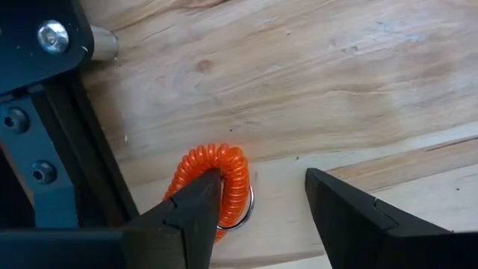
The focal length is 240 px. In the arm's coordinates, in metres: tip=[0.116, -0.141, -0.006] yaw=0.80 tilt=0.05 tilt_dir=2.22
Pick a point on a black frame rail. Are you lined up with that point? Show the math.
Black frame rail: pixel (78, 142)
Where the gripper would land: (263, 178)
Gap right in the picture ≈ -0.073 m
Gap up in the picture ≈ 0.022 m
Picture right, in the arm's axes = (cos(yaw), sin(yaw)) = (cos(0.80), sin(0.80)) = (0.697, 0.717)
Picture up, in the arm's axes = (-sin(yaw), cos(yaw)) = (-0.717, 0.697)
Move = gap right × picture right + gap up × picture up = -0.073 × (0.697, 0.717) + 0.022 × (-0.717, 0.697) = (-0.067, -0.037) m
New position = tip + move = (0.116, -0.141) + (-0.067, -0.037) = (0.049, -0.178) m
Distance to move = √((-0.067)² + (-0.037)²) = 0.077 m
Lined up (within 0.02 m)? 0.077 ≥ 0.02, so no
